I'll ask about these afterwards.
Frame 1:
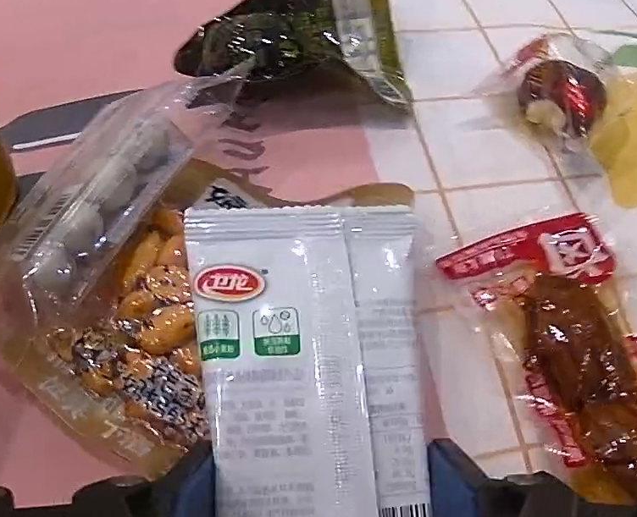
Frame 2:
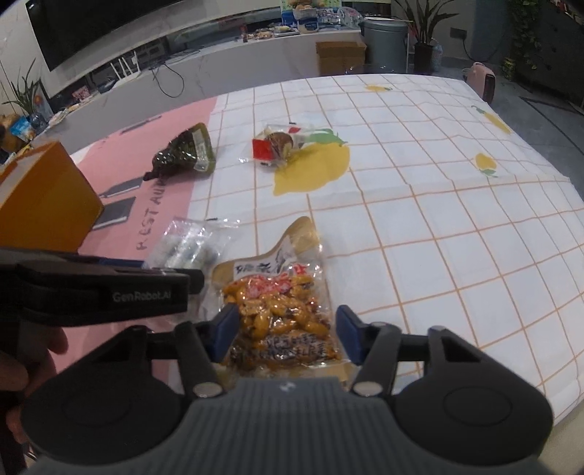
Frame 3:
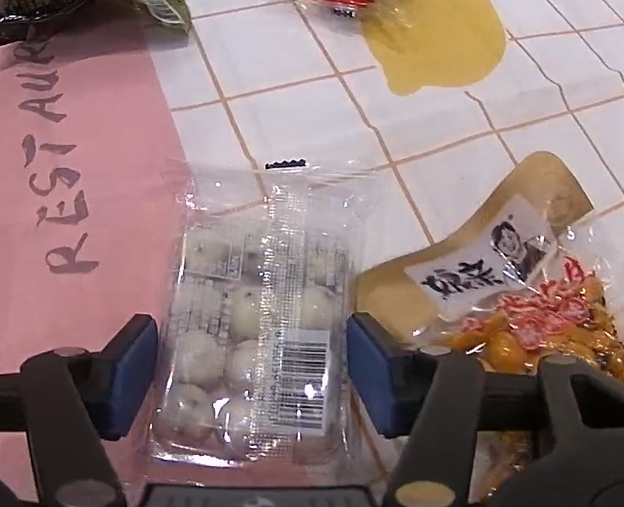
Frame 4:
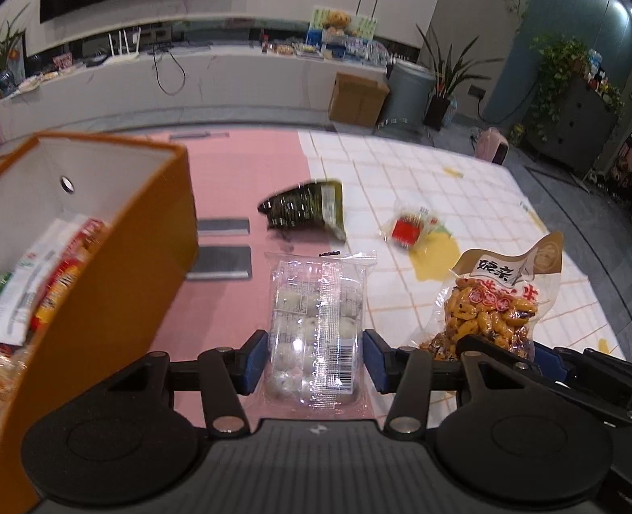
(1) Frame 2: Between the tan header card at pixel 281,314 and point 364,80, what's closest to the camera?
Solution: The tan header card at pixel 281,314
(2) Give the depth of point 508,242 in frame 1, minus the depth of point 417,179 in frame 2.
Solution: -1.9 inches
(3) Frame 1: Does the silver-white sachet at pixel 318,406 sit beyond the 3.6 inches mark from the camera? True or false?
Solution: True
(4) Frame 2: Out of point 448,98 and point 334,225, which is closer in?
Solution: Point 334,225
